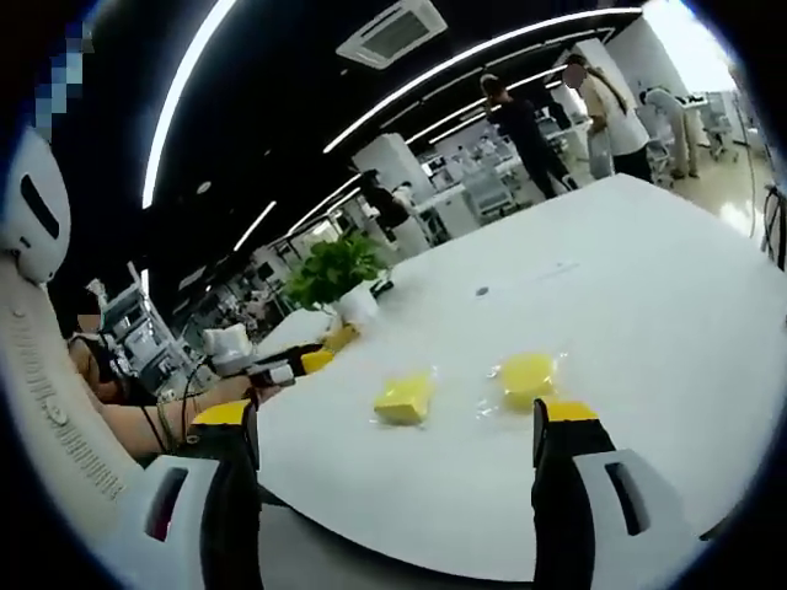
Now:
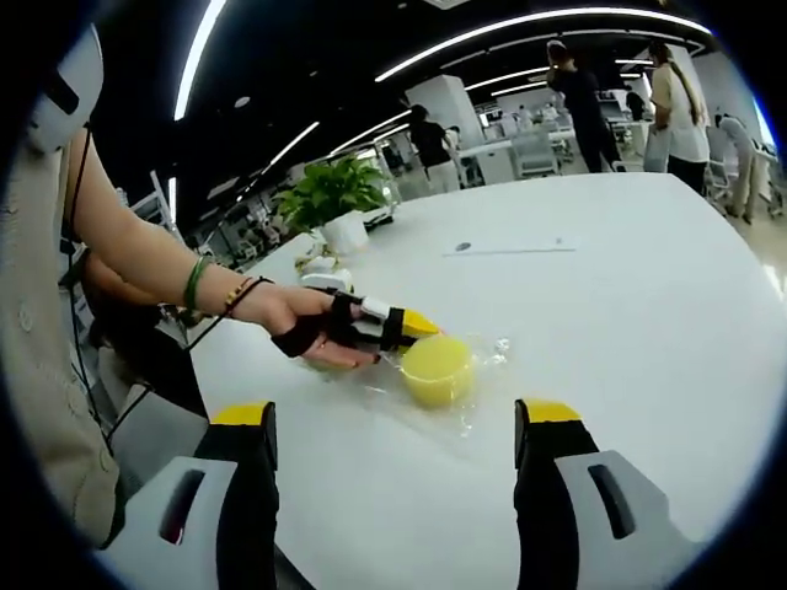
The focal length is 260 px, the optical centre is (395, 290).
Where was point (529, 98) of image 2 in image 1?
[464, 137]
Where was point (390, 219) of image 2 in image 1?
[390, 284]
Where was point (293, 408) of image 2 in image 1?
[405, 464]
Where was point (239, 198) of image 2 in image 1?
[208, 288]
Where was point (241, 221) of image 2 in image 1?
[215, 311]
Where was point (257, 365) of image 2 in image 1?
[329, 444]
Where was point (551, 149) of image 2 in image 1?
[501, 181]
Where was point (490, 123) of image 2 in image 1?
[434, 171]
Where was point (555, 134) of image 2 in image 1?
[501, 166]
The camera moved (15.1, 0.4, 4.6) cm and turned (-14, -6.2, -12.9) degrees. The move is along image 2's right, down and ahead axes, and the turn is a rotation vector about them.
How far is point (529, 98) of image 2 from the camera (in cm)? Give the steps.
Same point in image 1: (464, 137)
Lens distortion: too large to triangulate
Depth by eye ≈ 397.7 cm
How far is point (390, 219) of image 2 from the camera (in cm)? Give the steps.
Same point in image 1: (390, 284)
Lens distortion: small
Corrected for the turn = (390, 284) rotated by (14, 6.2, 12.9) degrees = (427, 221)
Disparity in x = 427 − 390 = 37 px
Pixels from centre = 427 − 395 = 32 px
Depth = (focal length × move right − pixels from centre × move ahead) / disparity = (260 × 15.1 − 32 × 4.6) / 37 = (3926 − 147.2) / 37 = 3778.8 / 37 = 102.1 cm
